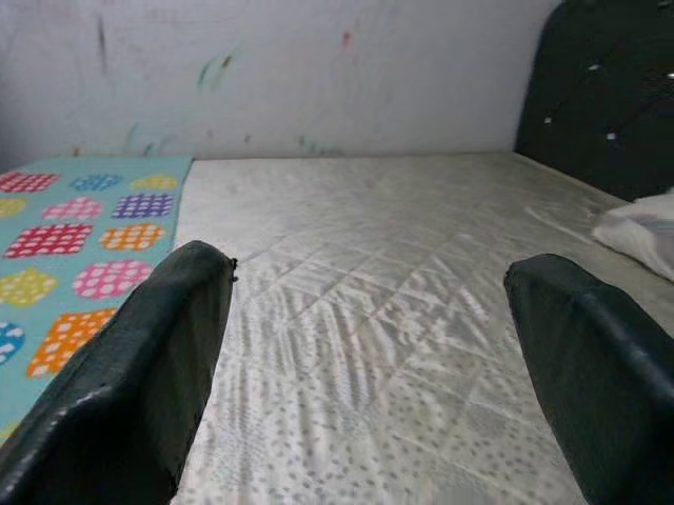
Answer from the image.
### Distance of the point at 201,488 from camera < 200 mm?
no

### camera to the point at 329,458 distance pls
464 mm

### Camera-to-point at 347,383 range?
561 mm

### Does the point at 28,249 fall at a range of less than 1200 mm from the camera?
yes

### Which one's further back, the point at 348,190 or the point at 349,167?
the point at 349,167

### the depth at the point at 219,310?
92 mm

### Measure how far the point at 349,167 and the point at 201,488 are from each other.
1101 mm

